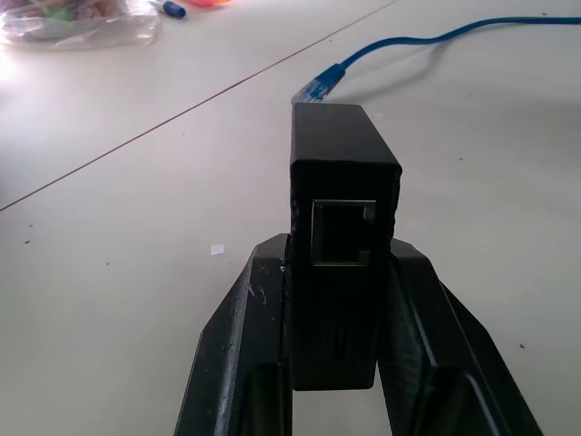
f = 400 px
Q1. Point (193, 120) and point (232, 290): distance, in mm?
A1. They're about 184 millimetres apart.

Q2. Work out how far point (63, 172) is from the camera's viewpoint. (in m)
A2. Point (63, 172) sits about 0.201 metres away.

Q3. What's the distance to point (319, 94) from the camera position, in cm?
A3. Its depth is about 24.6 centimetres.

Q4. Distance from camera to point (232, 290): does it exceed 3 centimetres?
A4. yes

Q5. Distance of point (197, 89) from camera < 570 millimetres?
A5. yes

